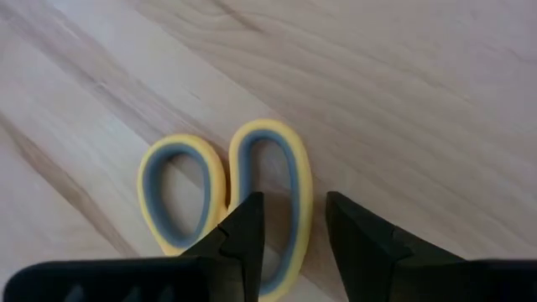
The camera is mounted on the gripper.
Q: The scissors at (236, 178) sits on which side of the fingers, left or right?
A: Left.
